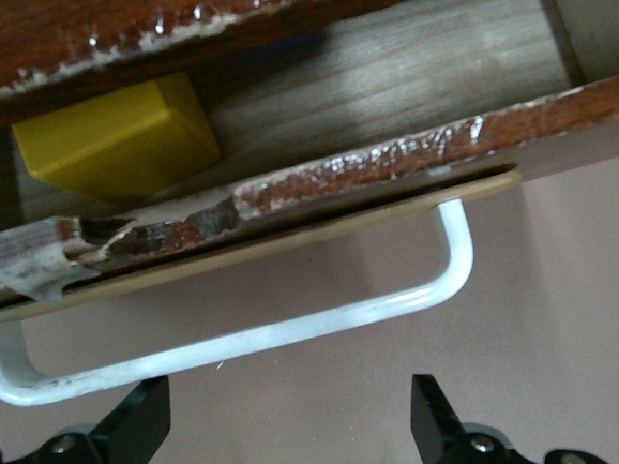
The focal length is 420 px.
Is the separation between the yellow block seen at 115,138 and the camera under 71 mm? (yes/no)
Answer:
No
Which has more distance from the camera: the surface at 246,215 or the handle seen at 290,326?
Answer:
handle seen at 290,326
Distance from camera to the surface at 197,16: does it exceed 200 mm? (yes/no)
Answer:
No
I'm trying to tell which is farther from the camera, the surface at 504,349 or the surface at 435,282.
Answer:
surface at 504,349
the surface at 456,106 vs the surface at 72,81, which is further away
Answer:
surface at 456,106
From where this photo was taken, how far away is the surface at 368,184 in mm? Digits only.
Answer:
102
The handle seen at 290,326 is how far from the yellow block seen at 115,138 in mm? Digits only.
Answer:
77
